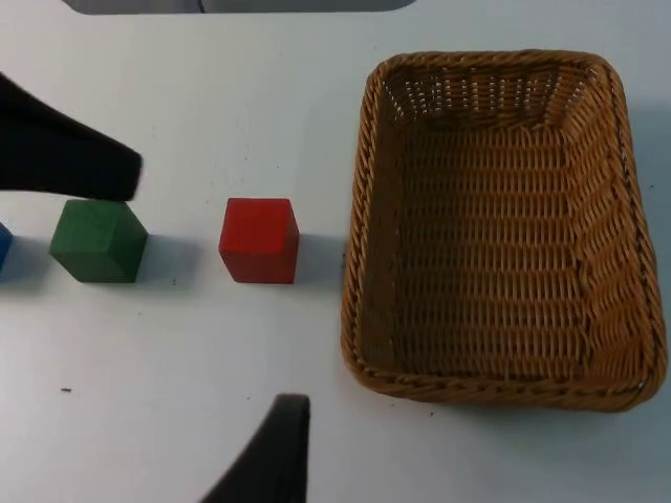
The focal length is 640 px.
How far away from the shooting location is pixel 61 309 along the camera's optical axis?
52.5 cm

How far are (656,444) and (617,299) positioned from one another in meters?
0.098

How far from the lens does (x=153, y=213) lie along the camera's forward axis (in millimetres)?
565

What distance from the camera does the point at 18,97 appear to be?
0.826 ft

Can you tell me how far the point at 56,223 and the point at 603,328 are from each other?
0.458 m

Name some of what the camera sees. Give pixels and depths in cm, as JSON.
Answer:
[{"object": "red cube", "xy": [259, 241], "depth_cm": 47.5}, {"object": "rectangular basket", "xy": [362, 263], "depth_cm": 44.4}]

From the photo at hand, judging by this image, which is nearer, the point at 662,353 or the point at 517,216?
the point at 662,353

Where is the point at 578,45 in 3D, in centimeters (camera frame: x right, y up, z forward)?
(23.1, 21.3, 61.3)

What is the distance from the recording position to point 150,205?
1.869ft

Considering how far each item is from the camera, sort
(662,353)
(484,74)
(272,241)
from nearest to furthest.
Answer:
(662,353), (272,241), (484,74)

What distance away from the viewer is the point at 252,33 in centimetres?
67.1

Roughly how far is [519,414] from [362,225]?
0.561ft

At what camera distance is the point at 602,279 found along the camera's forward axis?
0.457m

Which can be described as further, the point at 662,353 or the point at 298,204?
the point at 298,204

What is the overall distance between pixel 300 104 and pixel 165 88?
14.1 cm

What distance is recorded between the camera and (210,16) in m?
0.691

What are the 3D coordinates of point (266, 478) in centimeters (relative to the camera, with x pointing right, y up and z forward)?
(-0.9, -2.8, 8.6)

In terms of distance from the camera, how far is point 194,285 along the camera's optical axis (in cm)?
52.3
